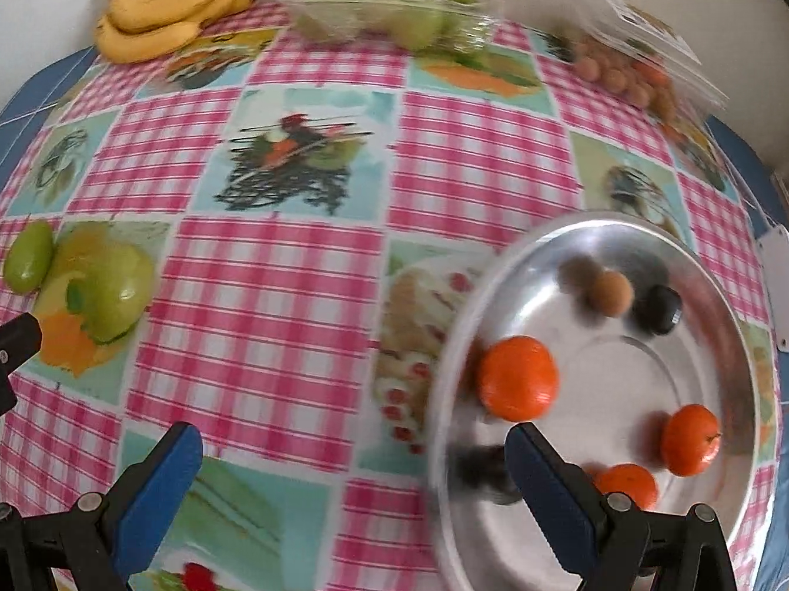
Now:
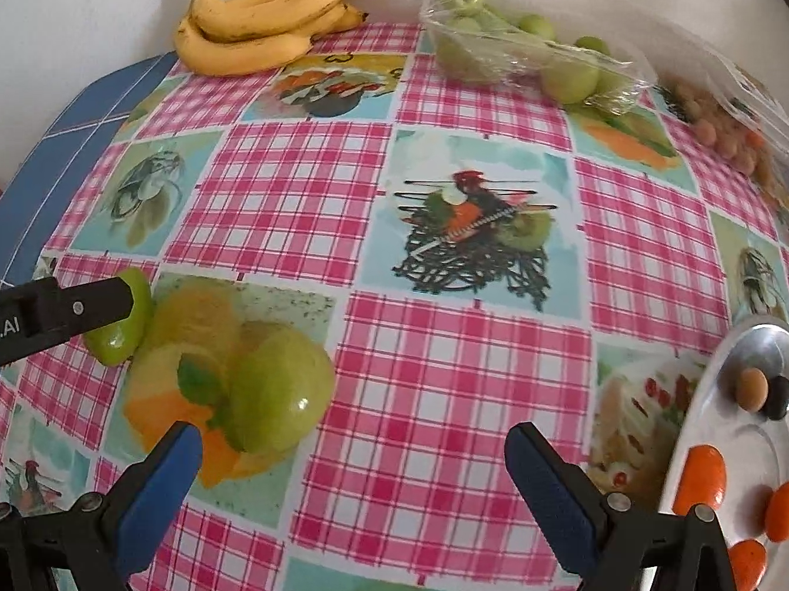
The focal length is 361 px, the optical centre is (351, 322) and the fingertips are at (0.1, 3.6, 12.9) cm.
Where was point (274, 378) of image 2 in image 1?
[104, 275]
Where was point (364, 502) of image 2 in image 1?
[173, 377]
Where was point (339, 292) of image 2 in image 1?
[174, 218]
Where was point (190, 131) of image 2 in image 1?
[98, 112]
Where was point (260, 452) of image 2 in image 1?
[108, 342]
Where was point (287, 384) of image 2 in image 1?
[111, 279]
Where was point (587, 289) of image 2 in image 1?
[388, 196]
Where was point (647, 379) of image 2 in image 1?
[452, 274]
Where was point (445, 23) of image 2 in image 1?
out of view
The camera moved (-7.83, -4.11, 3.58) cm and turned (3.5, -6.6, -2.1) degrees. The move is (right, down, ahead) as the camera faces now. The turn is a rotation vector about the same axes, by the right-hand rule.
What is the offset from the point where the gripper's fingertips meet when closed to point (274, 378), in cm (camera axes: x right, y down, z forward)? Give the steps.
Match in image 1: (104, 275)
Lens distortion: too large to triangulate
Depth by eye: about 13.3 cm
Right of the camera = (x - centre x) * depth / focal length = (274 - 351) * 13.3 / 361 = -2.8 cm
Down from the camera = (y - centre y) * depth / focal length = (378 - 322) * 13.3 / 361 = 2.1 cm
From the fingertips = (right, down, depth) - fingertips = (-2.8, 2.1, 13.3) - (0.1, 3.6, 12.9) = (-2.9, -1.5, 0.4) cm
If I closed now, would that point be between the fingertips? maybe
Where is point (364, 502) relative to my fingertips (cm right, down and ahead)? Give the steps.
Match in image 1: (173, 377)
Lens distortion: too large to triangulate
Depth by eye: about 14.2 cm
Right of the camera: about 0.6 cm
Down from the camera: about 7.8 cm
From the fingertips = (right, down, depth) - fingertips = (0.6, 7.8, 14.2) - (0.1, 3.6, 12.9) = (0.5, 4.2, 1.3) cm
If I closed now, would that point be between the fingertips? no
